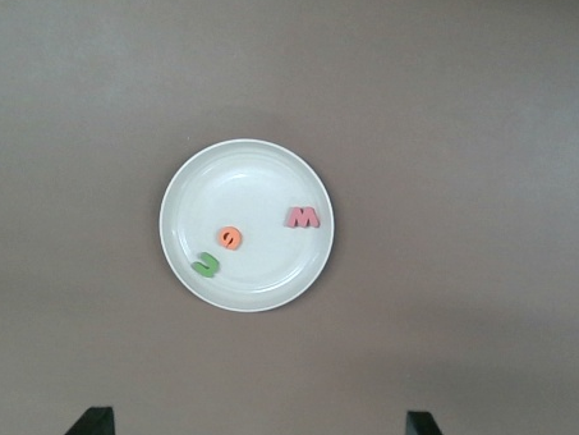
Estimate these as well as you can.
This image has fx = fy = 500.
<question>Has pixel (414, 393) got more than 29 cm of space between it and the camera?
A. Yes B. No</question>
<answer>A.</answer>
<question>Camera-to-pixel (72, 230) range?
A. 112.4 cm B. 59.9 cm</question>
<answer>B.</answer>
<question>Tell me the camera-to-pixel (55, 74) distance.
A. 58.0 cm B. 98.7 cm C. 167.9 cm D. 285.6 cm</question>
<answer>A.</answer>
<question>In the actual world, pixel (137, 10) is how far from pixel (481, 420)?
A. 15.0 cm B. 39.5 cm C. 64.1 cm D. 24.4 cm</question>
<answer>C.</answer>
